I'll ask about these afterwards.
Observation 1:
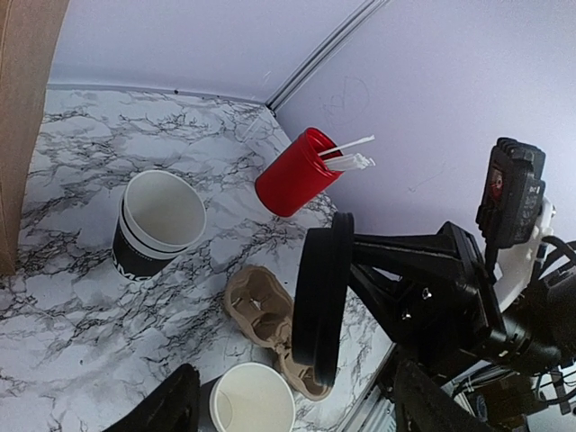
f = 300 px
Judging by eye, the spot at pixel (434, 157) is 68 cm from the camera.
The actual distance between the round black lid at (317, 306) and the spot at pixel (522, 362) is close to 16 cm.
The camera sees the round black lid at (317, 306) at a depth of 14 cm.
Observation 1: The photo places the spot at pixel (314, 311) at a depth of 14 cm.
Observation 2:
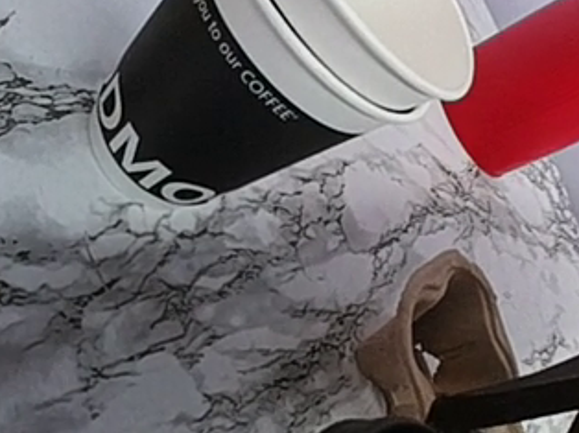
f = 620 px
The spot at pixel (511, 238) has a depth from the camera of 44 cm.
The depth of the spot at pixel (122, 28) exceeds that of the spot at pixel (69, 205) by 5 cm.
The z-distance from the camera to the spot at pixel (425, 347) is 31 cm.
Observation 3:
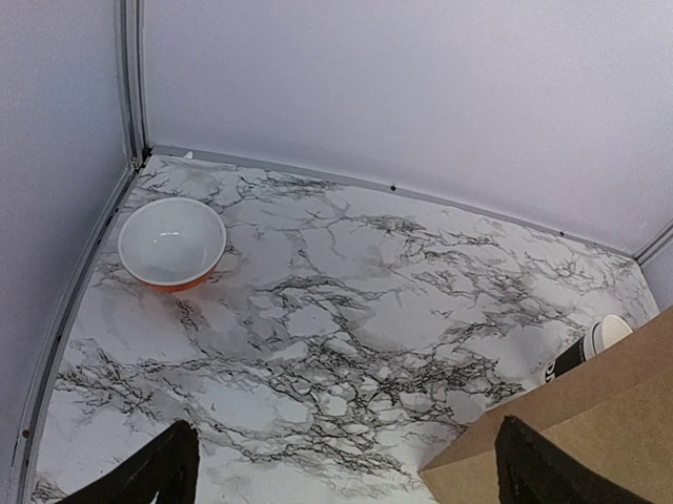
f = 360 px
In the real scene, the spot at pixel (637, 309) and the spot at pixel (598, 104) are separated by 45 cm, point to point.
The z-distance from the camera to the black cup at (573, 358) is 35 cm.
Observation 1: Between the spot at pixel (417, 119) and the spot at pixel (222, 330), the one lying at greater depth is the spot at pixel (417, 119).
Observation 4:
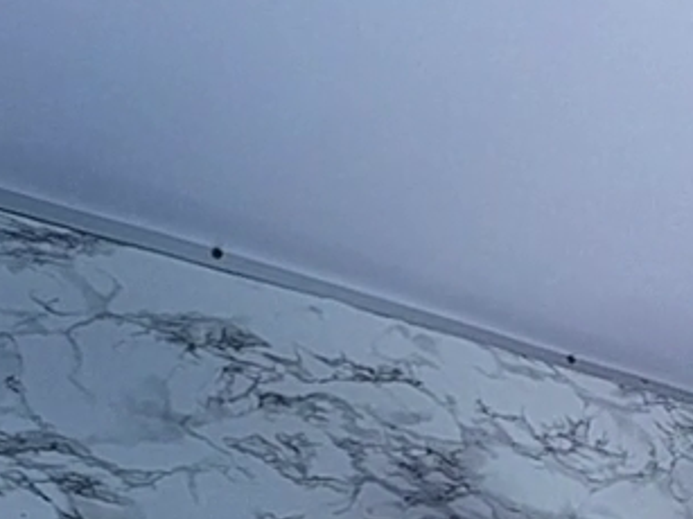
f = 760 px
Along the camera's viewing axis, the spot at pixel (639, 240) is 70 cm out.
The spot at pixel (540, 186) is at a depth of 64 cm.
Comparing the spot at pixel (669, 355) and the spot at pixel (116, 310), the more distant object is the spot at pixel (669, 355).
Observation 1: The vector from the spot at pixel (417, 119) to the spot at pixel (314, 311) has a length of 68 cm.
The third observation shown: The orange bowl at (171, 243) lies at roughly 37 cm from the camera.
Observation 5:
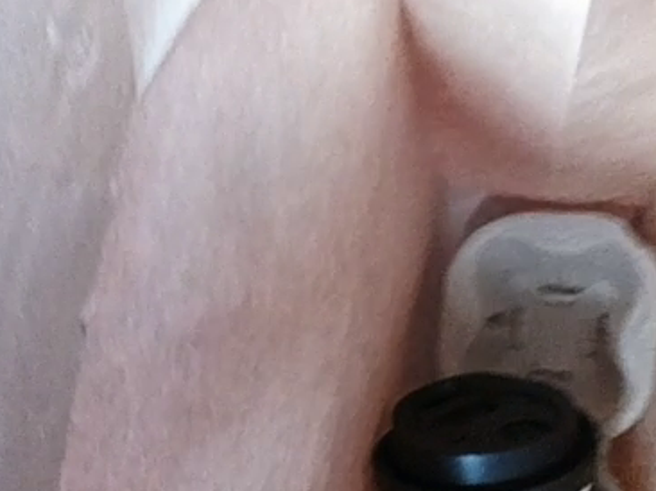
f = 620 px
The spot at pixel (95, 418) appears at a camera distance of 9 cm.
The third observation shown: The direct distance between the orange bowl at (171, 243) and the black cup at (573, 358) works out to 49 cm.
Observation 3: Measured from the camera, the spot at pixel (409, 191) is 60 cm away.
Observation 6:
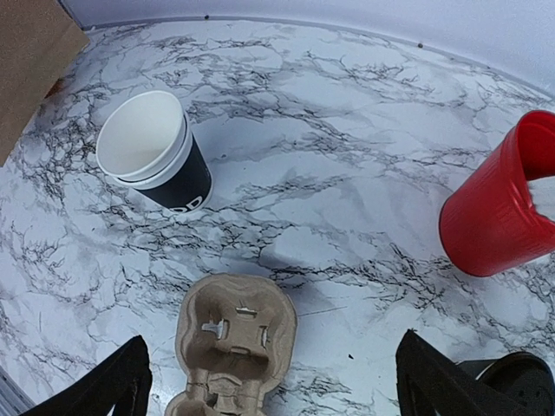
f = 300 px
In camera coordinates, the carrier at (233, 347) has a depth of 27 cm.
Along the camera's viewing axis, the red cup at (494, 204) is 18 cm out.
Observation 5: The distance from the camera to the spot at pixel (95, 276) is 9 cm.
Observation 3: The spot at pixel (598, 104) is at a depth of 44 cm.
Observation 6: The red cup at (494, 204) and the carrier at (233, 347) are 27 cm apart.
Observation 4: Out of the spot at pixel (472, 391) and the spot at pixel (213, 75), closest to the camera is the spot at pixel (213, 75).
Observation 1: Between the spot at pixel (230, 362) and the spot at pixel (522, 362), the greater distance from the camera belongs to the spot at pixel (230, 362).
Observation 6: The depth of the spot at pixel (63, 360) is 28 cm.
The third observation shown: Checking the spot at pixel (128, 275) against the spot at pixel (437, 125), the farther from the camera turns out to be the spot at pixel (437, 125).
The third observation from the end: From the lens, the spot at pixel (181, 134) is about 56 cm away.
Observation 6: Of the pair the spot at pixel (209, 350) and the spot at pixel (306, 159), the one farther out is the spot at pixel (306, 159).
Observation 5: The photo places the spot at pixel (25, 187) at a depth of 8 cm.
